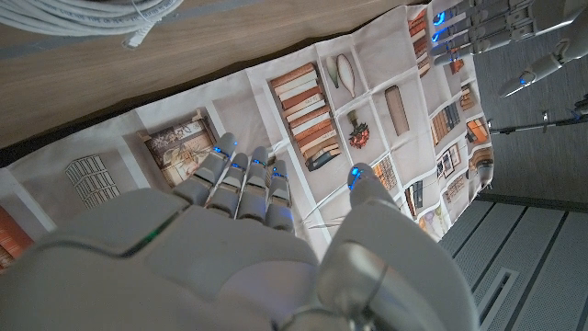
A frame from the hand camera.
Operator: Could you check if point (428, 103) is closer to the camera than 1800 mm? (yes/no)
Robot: yes
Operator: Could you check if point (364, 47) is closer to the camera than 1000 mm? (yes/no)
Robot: yes
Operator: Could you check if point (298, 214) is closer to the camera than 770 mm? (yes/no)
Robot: yes
